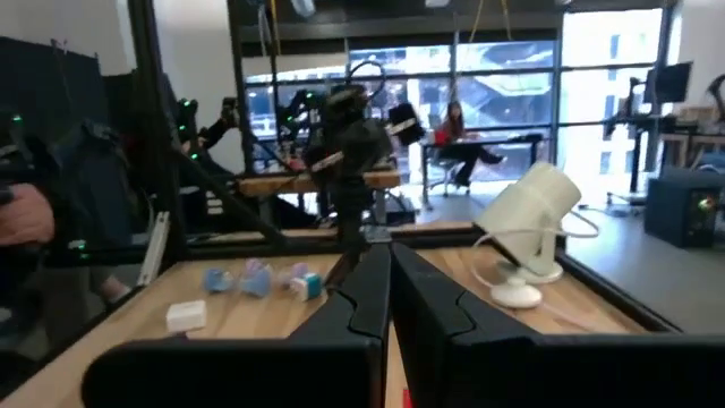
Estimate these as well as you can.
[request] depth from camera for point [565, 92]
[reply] approx. 431 centimeters
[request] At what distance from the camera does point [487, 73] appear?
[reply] approx. 429 centimeters
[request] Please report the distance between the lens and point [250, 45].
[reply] approx. 374 centimeters
